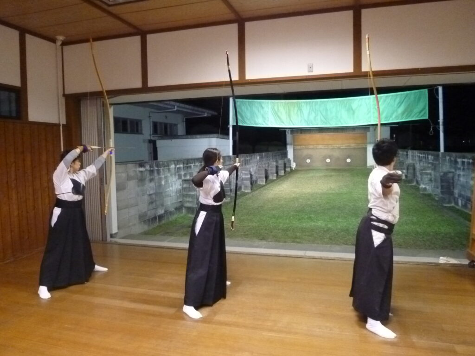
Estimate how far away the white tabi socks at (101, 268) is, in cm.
432.9
